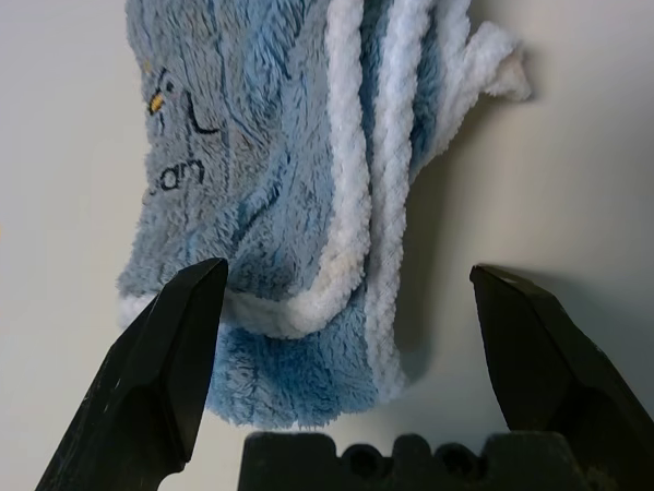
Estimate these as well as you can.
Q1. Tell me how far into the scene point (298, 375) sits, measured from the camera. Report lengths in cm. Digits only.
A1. 11.4

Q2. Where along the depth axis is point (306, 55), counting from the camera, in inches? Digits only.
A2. 4.5

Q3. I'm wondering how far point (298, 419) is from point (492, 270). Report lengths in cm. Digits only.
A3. 6.6

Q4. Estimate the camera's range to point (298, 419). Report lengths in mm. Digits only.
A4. 116

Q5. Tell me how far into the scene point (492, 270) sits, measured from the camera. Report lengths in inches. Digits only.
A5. 4.5

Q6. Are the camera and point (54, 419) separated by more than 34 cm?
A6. No

